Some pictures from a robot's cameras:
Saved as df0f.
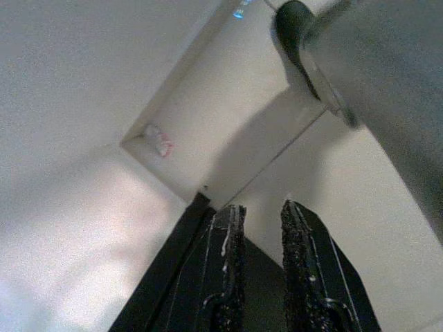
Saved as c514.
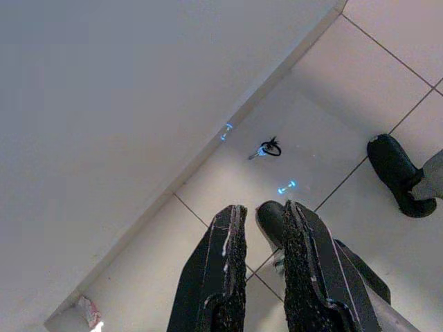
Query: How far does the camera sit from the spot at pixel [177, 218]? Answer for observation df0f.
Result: 587 mm
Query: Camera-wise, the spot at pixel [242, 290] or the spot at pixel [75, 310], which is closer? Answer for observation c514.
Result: the spot at pixel [242, 290]
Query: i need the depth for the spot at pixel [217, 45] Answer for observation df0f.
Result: 549 mm
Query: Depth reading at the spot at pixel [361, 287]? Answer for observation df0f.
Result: 69 mm
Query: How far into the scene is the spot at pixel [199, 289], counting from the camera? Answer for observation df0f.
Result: 69 mm
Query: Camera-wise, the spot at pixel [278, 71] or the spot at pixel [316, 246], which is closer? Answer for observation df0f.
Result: the spot at pixel [316, 246]
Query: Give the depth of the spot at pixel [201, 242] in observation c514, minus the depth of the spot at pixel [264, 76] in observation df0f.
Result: -471 mm
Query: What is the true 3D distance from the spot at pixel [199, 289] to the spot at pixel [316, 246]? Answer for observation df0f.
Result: 35 mm
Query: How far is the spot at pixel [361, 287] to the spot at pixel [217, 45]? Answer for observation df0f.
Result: 550 mm
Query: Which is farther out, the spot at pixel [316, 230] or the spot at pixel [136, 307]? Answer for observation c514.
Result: the spot at pixel [136, 307]
